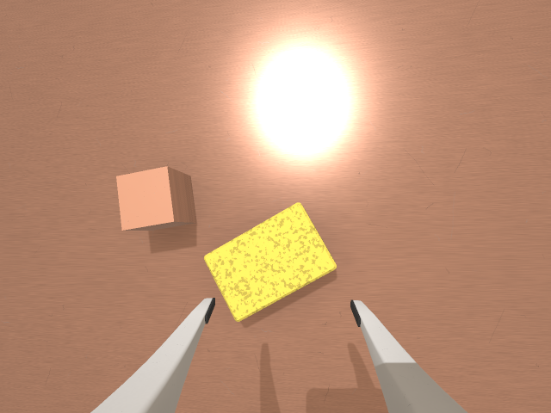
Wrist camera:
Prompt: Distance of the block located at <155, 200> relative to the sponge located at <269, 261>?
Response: 4.5 in

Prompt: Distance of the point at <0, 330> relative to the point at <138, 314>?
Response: 6.4 in

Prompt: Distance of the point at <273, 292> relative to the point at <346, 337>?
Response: 3.2 in

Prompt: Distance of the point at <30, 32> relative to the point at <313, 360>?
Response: 18.9 in

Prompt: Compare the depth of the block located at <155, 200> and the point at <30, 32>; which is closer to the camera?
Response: the block located at <155, 200>

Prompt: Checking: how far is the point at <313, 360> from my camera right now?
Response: 11.0 in

